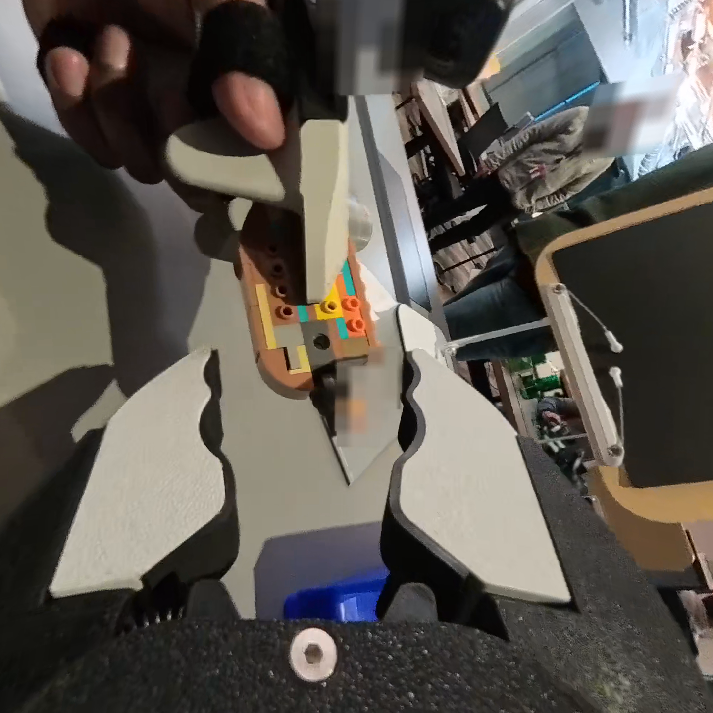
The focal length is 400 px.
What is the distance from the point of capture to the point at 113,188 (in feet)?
0.65

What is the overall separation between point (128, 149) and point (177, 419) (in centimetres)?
13.1

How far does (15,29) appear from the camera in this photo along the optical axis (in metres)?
0.18

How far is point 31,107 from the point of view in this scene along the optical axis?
174 mm

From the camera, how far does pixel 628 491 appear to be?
17.63 inches

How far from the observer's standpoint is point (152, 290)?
0.20 metres

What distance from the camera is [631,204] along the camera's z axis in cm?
113.4

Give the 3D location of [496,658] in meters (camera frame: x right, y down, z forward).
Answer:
(0.017, 0.038, 0.051)

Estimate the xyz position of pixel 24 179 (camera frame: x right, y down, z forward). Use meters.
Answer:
(-0.144, -0.076, 0.161)

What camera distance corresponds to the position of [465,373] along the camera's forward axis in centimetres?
260.3

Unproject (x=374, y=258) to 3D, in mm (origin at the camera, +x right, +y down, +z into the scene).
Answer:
(18, -116, 488)

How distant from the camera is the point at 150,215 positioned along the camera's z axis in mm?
215

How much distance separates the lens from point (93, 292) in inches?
6.76

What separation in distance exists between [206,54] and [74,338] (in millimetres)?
118

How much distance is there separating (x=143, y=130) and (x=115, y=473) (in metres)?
0.14
